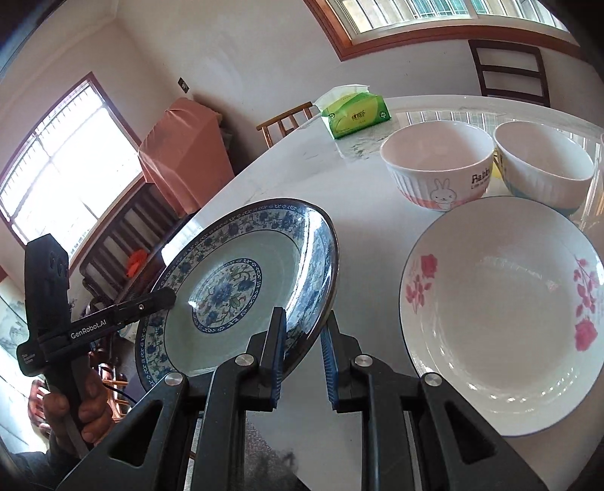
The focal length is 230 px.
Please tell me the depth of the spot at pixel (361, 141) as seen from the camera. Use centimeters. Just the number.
36.1

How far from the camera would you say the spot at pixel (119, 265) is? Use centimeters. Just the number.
205.4

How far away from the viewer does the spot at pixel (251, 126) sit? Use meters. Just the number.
1.826

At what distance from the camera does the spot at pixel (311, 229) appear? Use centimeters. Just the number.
16.6

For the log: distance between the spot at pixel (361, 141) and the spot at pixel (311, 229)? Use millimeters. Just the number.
284

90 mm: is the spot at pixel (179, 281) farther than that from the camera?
yes

